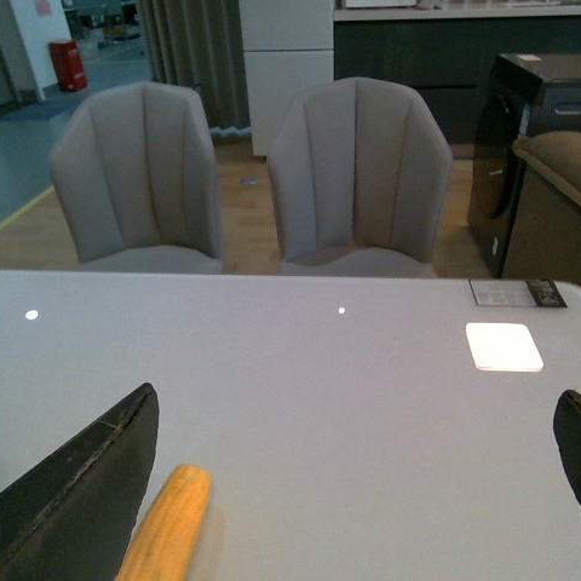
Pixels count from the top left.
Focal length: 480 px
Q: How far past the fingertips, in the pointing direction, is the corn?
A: Around 14.5 cm.
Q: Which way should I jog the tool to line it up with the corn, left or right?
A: Left.
